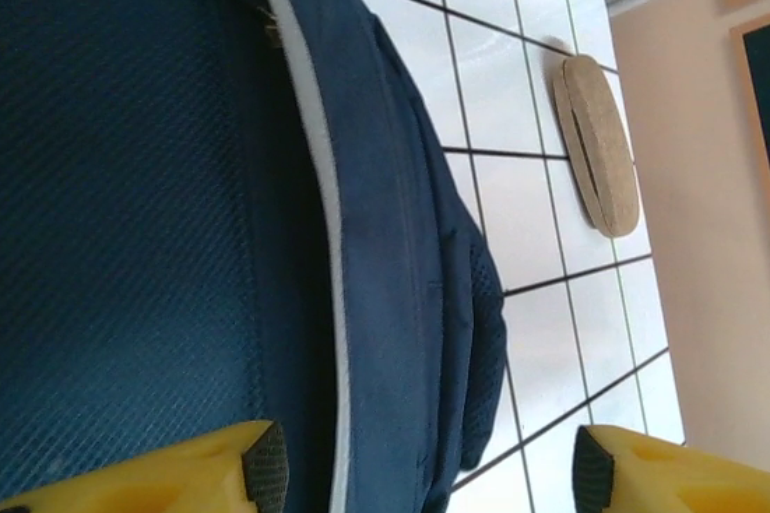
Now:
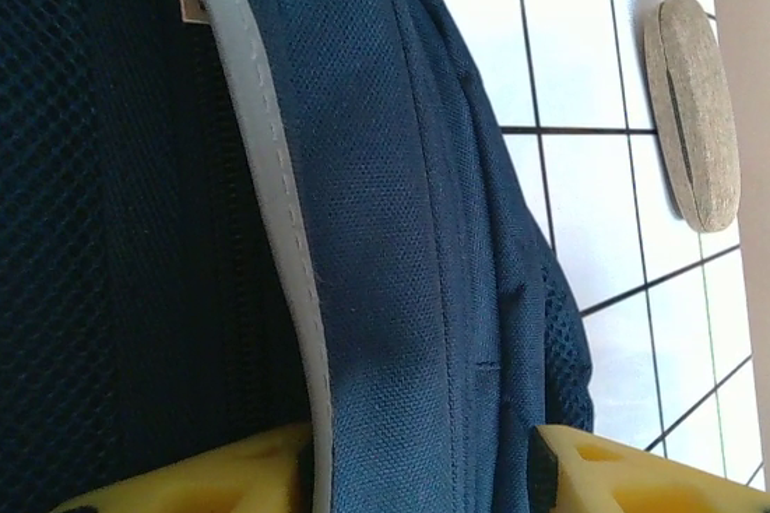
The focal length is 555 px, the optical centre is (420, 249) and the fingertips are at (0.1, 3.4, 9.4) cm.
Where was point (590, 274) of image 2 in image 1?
[516, 264]
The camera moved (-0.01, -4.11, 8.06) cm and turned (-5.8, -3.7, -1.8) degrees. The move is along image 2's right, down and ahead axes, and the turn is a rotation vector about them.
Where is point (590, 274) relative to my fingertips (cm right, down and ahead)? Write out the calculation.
Same point in image 1: (516, 264)
Lens distortion: small
Without the rotation = (516, 264) rotated by (5.8, 3.7, 1.8) degrees = (554, 211)
Parallax in y = 211 − 274 = -63 px
Pixels from centre = 211 − 249 = -38 px
Depth = (focal length × move down − pixels from centre × move ahead) / parallax = (555 × (-4.11) − (-38) × 8.06) / (-63) = (-2281.05 − (-306.28)) / (-63) = -1974.77 / (-63) = 31.3 cm
Right of the camera = (x − centre x) × depth / focal length = (590 − 420) × 31.3 / 555 = 9.6 cm
Down from the camera = (y − centre y) × depth / focal length = (274 − 249) × 31.3 / 555 = 1.4 cm
Offset = (right, down, depth) − fingertips = (9.6, 1.4, 31.3) − (0.1, 3.4, 9.4) = (9.5, -2.0, 21.9) cm
Between the fingers? no
